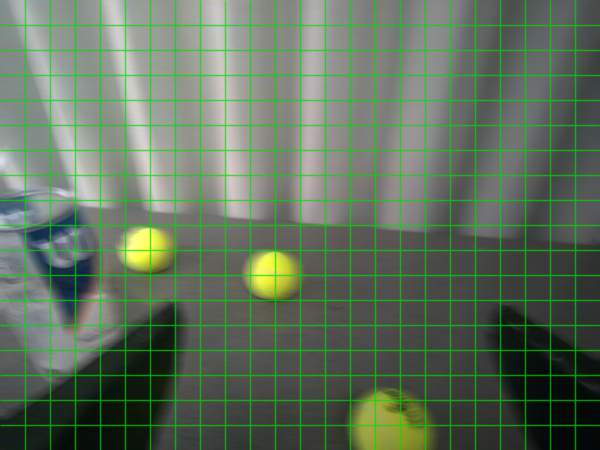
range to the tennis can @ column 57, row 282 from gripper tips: 276 millimetres.
